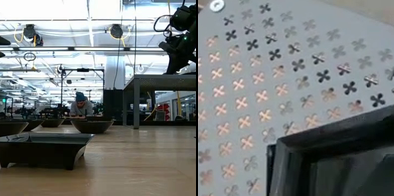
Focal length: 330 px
<question>What is the true 3D distance from the square black plate seen at column 342, row 169 to pixel column 214, row 122?</question>
<answer>82 millimetres</answer>
<question>What is the true 3D distance from pixel column 384, row 27 to pixel column 382, row 103?</question>
<answer>45 millimetres</answer>
<question>What is the true 3D distance from pixel column 385, row 48 to pixel column 277, row 175?</question>
<answer>85 millimetres</answer>
<question>What is the true 3D distance from pixel column 353, row 74 to pixel column 323, row 18?</question>
<answer>41 millimetres</answer>
<question>From this vantage point, how far off is the square black plate seen at column 342, row 169?</question>
<answer>125 millimetres</answer>
<question>Quick one: depth of pixel column 384, row 27?</question>
<answer>171 millimetres</answer>
<question>What's the camera depth reading for pixel column 382, row 103?</question>
<answer>154 millimetres</answer>
